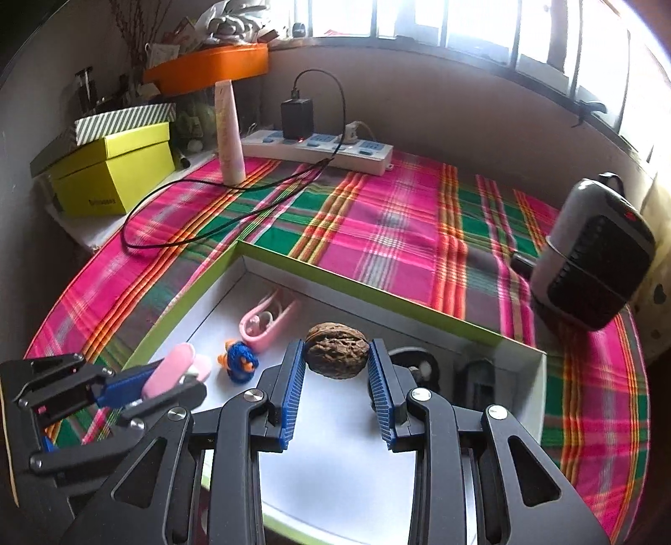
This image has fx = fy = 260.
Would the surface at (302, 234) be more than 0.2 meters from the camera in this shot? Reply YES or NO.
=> YES
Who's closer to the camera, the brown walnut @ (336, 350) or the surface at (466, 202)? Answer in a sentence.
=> In the depth comparison of the brown walnut @ (336, 350) and the surface at (466, 202), the closer one is the brown walnut @ (336, 350).
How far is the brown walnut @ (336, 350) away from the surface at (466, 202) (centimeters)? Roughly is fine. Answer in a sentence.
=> Measured point to point, the brown walnut @ (336, 350) and the surface at (466, 202) are 30 centimeters apart.
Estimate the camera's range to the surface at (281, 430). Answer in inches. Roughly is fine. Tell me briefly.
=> The surface at (281, 430) sits 3 inches from the camera.
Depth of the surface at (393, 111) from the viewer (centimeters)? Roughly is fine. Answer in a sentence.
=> The distance from the camera to the surface at (393, 111) is 41 centimeters.
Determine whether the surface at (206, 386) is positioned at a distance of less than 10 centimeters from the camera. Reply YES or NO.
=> NO
